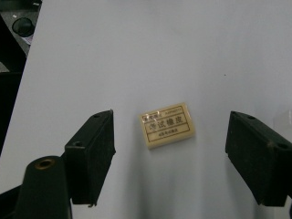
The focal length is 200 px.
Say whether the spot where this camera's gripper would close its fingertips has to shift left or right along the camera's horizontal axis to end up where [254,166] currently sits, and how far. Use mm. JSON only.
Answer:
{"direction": "right", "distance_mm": 31}

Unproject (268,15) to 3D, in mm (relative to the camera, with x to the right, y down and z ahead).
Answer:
(104, -79, 164)

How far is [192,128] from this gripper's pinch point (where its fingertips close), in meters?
0.02

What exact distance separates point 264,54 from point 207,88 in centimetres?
5.5

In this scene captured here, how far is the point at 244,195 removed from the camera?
4.81 inches

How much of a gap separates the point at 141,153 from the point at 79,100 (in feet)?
0.20

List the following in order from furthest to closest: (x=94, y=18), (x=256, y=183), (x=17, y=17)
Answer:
(x=17, y=17) → (x=94, y=18) → (x=256, y=183)

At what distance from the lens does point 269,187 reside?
0.07m

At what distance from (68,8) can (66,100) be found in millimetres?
90

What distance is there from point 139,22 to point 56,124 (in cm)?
10.8

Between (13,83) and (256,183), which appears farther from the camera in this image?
(13,83)

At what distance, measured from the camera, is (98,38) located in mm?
168

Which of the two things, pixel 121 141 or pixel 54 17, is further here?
pixel 54 17

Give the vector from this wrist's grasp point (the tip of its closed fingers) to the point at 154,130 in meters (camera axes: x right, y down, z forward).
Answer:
(-0.006, 0.005, 0.015)

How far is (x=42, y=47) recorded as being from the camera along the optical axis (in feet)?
0.56

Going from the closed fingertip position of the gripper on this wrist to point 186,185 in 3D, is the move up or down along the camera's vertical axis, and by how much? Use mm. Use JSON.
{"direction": "down", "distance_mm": 41}

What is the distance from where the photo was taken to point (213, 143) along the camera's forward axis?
0.13m

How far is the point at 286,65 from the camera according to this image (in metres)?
0.15

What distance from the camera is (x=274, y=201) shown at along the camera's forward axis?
0.07 metres

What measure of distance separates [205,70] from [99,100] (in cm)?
8.3

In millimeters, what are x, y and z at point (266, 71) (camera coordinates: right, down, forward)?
(92, -29, 148)

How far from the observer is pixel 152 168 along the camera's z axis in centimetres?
13.2

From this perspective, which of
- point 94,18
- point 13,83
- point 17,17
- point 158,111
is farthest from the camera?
point 17,17

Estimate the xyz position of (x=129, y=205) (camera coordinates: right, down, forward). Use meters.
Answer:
(-0.010, 0.061, 0.126)

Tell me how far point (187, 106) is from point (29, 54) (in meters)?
0.14

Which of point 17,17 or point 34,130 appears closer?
point 34,130
